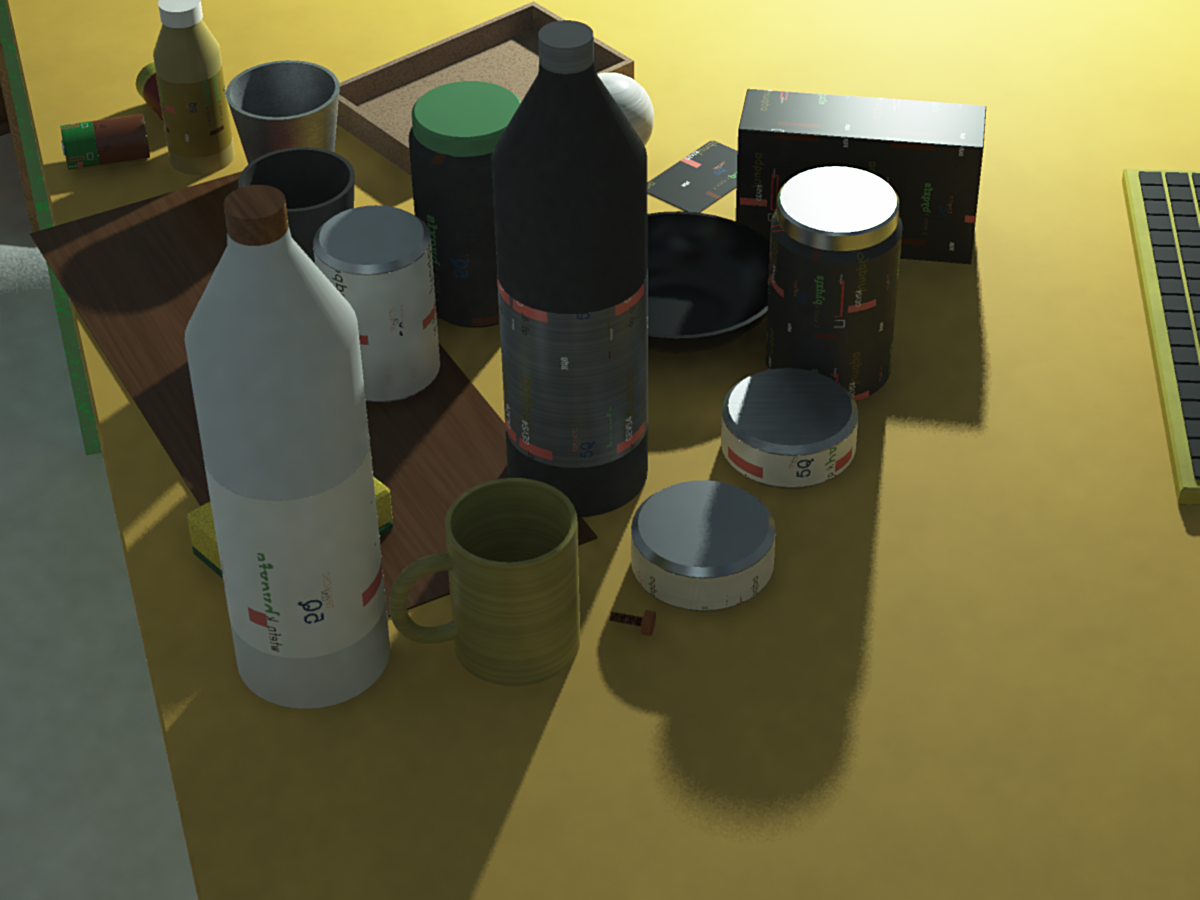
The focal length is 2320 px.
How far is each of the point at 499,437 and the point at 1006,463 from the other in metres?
0.321

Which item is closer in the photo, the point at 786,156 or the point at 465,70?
the point at 786,156

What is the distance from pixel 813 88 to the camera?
1.805 m

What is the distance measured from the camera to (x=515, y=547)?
4.403ft

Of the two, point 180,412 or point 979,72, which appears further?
point 979,72

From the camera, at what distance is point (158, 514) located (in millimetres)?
1433

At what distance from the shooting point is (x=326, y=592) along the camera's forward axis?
1.250 m

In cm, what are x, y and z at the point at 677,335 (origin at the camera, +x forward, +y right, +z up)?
(150.4, 5.0, 7.4)

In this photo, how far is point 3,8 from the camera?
6.897 feet

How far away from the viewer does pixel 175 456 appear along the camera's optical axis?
57.98 inches

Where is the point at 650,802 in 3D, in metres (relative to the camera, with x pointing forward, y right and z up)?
(1.248, 0.027, -0.189)

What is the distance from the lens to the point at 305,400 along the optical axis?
116.6 cm

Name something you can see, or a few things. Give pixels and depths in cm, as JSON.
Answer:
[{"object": "bolt", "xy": [637, 620], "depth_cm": 134.2}, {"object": "cup", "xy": [284, 107], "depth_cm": 171.1}]

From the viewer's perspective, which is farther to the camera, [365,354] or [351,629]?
[365,354]

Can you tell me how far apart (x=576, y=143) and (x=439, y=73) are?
584mm

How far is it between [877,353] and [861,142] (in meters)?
0.172

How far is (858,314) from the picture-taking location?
145.3 cm

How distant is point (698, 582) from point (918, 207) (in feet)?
1.282
